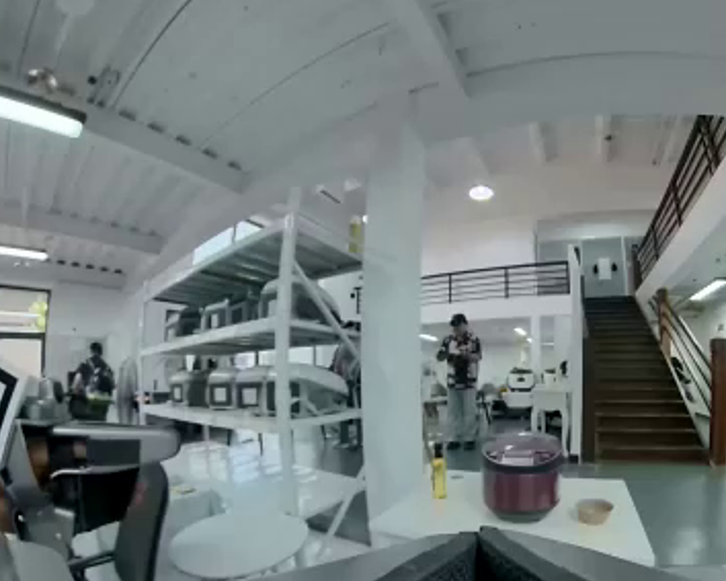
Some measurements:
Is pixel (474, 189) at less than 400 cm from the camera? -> nope
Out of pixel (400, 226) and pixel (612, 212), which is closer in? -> pixel (400, 226)
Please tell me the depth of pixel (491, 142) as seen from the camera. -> 679 cm
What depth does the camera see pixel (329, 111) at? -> 215 cm
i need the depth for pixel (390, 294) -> 157 cm
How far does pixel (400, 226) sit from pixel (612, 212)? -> 743 cm
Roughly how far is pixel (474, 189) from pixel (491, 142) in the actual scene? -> 127 cm
